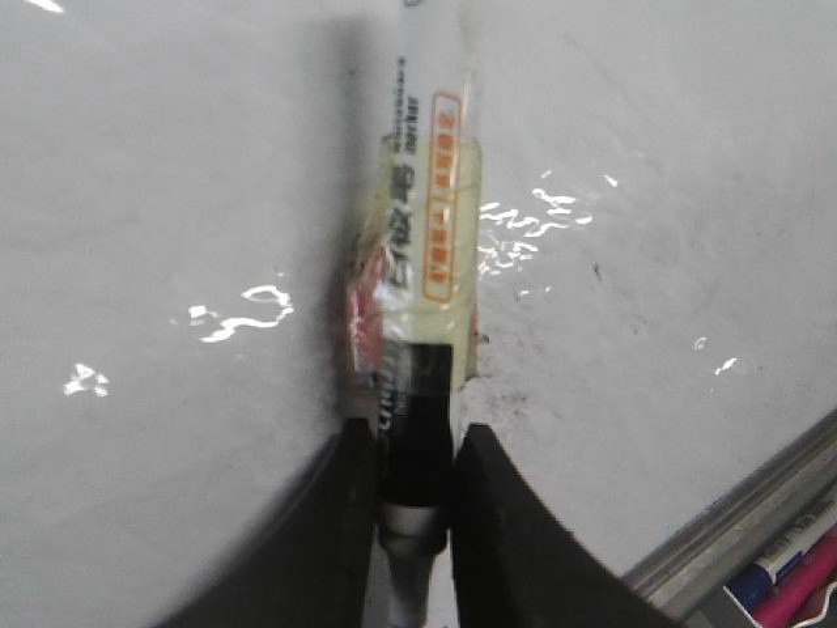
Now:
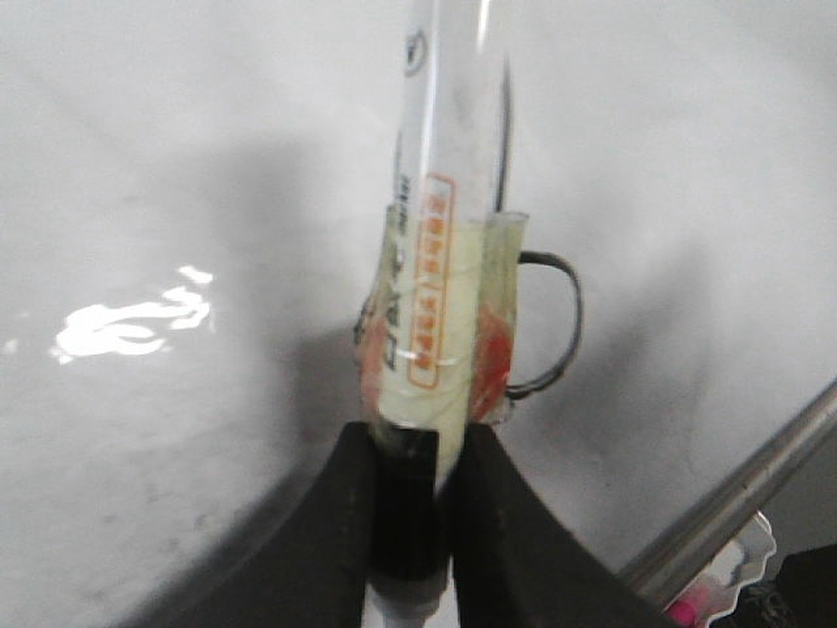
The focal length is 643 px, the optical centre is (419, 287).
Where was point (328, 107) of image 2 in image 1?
out of view
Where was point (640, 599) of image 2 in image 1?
on the gripper
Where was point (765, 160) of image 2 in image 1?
out of view
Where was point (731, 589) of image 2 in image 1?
out of view
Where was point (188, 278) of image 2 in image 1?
hidden
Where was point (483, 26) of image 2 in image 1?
out of view
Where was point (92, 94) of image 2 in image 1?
out of view
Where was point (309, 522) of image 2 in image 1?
on the gripper
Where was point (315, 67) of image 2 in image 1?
out of view
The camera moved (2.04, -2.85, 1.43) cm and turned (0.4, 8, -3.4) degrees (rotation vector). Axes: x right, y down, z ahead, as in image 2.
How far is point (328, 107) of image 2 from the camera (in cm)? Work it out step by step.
In image 1: out of view, so can't triangulate
Depth by eye ≈ 13.9 cm
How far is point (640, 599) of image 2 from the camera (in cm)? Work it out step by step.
In image 1: it moves with the camera, so can't triangulate
Depth by eye ≈ 6.7 cm
